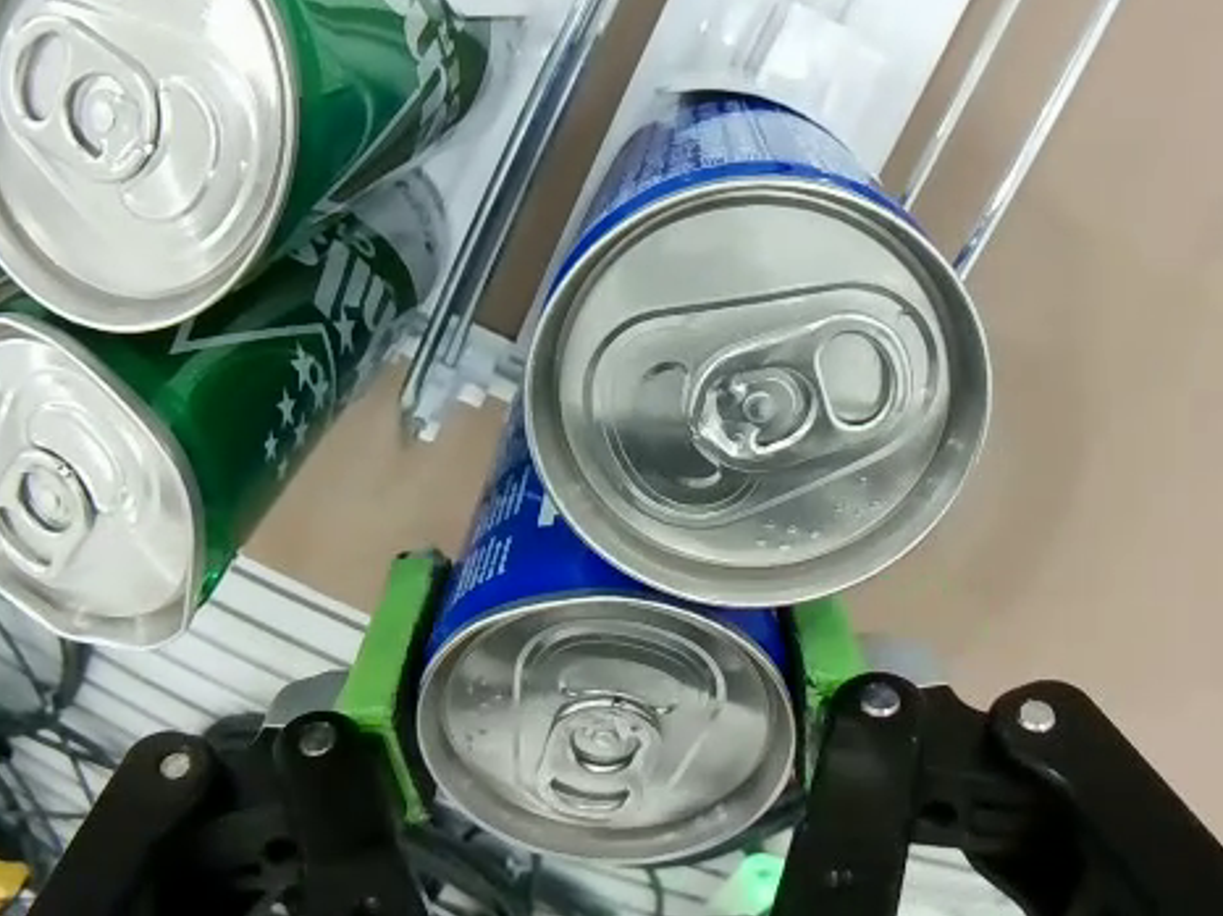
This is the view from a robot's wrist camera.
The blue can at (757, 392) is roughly 51mm across.
